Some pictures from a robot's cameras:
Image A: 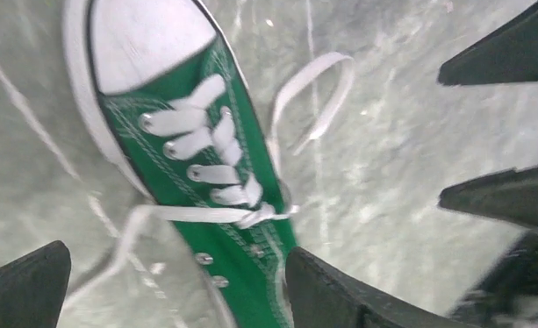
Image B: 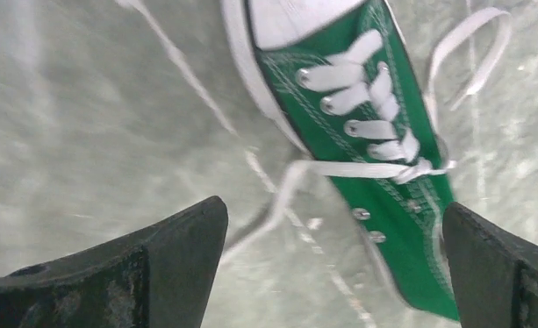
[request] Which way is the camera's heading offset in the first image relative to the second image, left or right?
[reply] Right.
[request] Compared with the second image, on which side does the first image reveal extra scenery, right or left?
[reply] Right.
